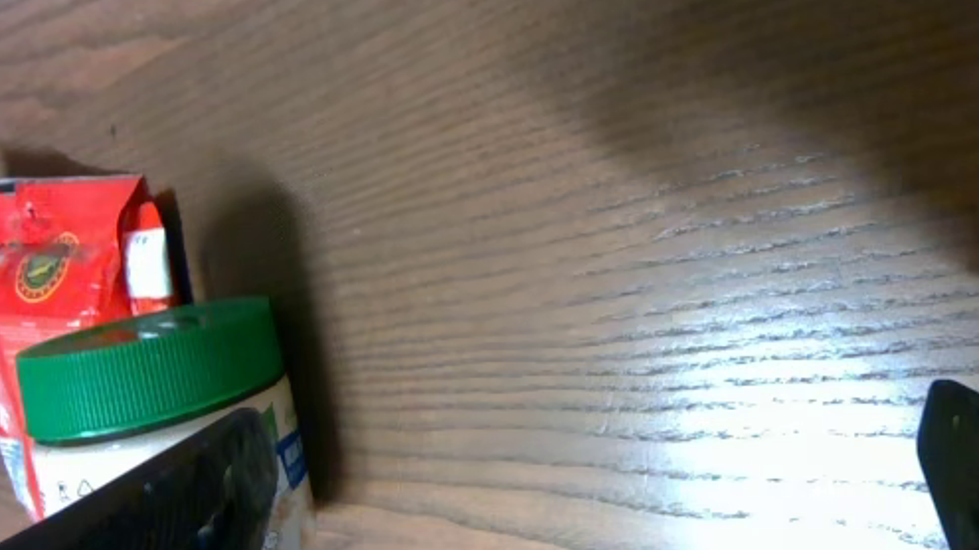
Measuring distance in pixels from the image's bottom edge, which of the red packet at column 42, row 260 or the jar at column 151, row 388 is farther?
the red packet

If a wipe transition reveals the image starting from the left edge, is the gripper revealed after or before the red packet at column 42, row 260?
after

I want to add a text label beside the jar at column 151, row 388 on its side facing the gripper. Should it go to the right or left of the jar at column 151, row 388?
right

